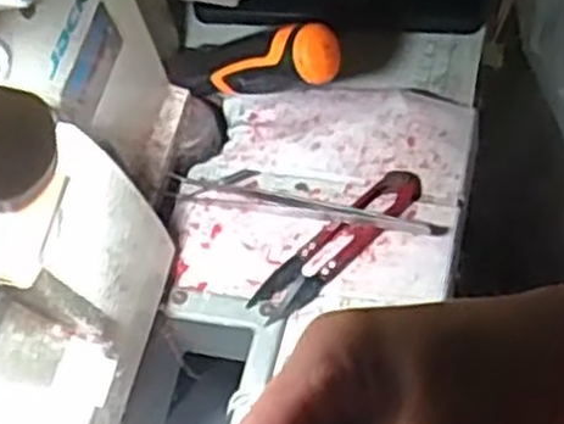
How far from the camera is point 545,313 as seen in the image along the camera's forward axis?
261 millimetres

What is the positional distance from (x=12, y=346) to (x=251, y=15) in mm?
256

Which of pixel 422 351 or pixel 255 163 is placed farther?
pixel 255 163

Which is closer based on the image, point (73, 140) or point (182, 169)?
point (73, 140)

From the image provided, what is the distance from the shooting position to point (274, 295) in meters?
0.450

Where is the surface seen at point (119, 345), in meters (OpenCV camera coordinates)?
(-0.070, 0.058, 0.401)

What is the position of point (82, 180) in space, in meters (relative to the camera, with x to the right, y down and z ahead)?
(-0.080, -0.012, 0.380)

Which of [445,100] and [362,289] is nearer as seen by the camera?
[362,289]

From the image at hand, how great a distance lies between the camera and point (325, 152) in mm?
478

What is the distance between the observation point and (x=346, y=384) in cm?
24.5

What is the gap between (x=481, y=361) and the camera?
0.820ft

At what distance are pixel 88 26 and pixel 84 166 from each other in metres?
0.067

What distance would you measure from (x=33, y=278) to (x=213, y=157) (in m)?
0.174

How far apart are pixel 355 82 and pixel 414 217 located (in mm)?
91

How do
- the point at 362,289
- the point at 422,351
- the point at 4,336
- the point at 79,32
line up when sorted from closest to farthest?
1. the point at 422,351
2. the point at 4,336
3. the point at 79,32
4. the point at 362,289

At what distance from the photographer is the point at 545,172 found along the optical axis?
2.216 ft

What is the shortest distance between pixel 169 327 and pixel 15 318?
103mm

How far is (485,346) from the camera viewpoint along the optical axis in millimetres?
252

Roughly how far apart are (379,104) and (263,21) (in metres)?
0.099

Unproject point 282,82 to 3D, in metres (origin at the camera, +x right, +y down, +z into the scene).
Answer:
(0.000, -0.063, 0.452)

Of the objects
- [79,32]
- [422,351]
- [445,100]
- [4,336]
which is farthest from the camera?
[445,100]

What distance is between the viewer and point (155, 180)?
481 millimetres

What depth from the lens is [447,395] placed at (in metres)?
0.244
